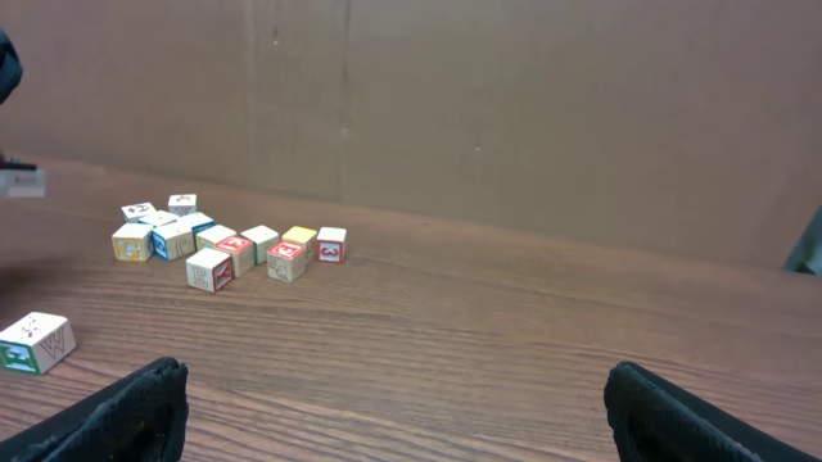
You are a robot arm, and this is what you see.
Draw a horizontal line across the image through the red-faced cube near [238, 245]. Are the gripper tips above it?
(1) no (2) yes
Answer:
(1) no
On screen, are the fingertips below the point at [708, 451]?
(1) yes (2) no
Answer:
(2) no
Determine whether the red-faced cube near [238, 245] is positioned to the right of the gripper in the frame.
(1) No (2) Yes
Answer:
(1) No
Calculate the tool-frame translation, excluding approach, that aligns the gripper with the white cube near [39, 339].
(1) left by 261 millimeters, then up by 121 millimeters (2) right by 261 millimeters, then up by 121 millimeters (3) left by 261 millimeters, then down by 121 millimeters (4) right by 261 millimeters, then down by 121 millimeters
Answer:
(3) left by 261 millimeters, then down by 121 millimeters
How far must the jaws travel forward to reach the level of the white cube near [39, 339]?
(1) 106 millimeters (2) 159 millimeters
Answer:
(2) 159 millimeters
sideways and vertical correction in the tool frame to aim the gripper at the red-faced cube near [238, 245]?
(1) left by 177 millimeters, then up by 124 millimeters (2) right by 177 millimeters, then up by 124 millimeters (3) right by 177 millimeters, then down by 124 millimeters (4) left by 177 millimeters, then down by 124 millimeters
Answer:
(4) left by 177 millimeters, then down by 124 millimeters
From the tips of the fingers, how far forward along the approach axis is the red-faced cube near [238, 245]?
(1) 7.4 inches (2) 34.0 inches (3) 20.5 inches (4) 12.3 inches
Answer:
(4) 12.3 inches
